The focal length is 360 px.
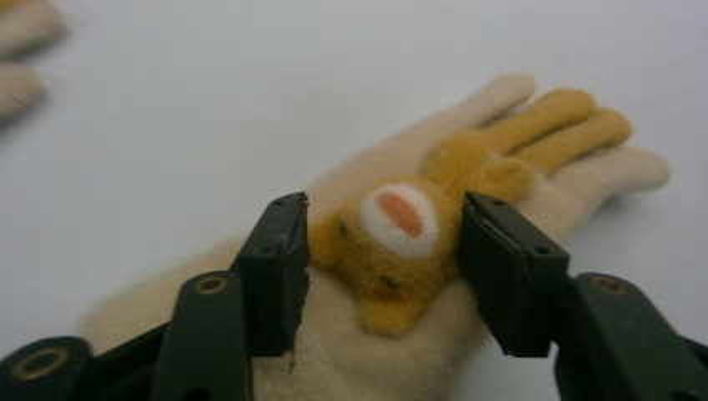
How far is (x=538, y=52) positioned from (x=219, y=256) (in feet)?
0.637

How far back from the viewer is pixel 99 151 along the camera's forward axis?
143 millimetres

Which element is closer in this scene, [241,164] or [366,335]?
[366,335]

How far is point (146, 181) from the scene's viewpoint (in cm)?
13.8

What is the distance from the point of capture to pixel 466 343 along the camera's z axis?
8.2cm

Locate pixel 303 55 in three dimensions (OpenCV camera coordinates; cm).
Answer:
(-2.5, -7.1, 17.8)

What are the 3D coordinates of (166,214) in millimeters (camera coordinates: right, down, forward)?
(-68, 5, 132)

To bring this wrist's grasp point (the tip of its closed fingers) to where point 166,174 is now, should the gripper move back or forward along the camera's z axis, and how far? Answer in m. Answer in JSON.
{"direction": "forward", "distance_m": 0.028}

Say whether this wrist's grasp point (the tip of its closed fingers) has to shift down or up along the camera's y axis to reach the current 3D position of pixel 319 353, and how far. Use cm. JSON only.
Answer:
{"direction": "down", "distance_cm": 2.7}

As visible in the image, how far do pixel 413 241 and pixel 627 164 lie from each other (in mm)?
93

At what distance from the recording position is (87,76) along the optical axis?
16.3cm

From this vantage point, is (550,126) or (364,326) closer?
(364,326)

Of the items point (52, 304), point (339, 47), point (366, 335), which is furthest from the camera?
point (339, 47)

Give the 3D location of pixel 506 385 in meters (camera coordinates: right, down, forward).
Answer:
(0.047, 0.057, 0.111)

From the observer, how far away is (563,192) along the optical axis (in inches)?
3.99

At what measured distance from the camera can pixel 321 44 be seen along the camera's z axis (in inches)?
7.19

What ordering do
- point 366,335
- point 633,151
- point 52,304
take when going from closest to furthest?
1. point 366,335
2. point 52,304
3. point 633,151

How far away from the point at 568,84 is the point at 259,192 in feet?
0.531

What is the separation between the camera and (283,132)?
154 mm

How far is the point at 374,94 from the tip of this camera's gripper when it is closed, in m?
0.079

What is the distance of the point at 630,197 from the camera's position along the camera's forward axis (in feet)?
0.484

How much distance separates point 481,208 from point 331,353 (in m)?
0.048

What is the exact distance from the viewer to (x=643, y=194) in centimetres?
14.9

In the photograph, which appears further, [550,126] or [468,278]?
[550,126]

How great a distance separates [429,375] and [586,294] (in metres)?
0.035

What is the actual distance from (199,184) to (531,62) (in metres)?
0.175

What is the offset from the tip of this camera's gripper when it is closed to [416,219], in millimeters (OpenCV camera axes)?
(6, -2, -28)
